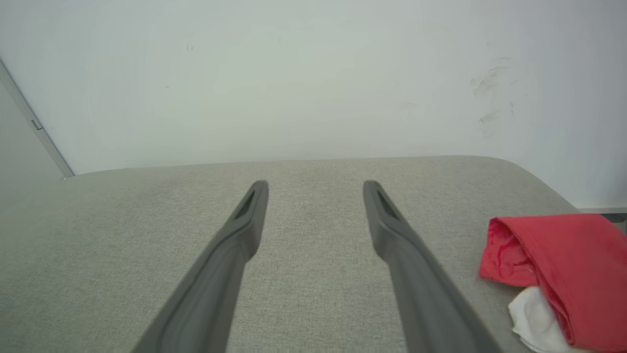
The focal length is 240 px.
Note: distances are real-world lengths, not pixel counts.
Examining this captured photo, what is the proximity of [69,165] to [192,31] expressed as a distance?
0.761 meters

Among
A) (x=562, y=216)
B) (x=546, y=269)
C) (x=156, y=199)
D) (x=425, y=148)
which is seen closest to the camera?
(x=546, y=269)

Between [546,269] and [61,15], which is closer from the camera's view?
[546,269]

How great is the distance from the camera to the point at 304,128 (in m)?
0.678

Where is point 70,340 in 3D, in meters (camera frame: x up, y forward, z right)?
(-0.170, 0.229, -0.251)

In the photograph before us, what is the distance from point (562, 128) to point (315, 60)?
2.202ft

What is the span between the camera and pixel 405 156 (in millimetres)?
690

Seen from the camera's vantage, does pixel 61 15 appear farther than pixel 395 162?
Yes

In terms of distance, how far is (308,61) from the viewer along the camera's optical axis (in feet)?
1.923

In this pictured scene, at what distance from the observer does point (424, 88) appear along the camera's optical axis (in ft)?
1.947

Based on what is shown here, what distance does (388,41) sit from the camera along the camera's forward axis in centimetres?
54.8

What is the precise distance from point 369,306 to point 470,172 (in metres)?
0.327

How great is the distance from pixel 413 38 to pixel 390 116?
0.187m

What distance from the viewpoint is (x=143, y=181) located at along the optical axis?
504 mm

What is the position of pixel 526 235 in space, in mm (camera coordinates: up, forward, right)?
(-58, 229, 210)

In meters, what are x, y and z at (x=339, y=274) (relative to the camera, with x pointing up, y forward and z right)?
(-0.107, 0.262, 0.028)

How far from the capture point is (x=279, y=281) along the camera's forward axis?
26.1 cm

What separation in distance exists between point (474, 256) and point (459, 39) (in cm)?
50.3

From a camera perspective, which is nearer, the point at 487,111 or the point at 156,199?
the point at 156,199

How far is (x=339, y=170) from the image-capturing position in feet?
1.523

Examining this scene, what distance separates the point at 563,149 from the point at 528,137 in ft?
0.380

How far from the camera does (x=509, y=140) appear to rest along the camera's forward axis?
2.078 feet

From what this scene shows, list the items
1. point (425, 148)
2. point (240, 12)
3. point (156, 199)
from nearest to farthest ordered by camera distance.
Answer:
point (156, 199)
point (240, 12)
point (425, 148)
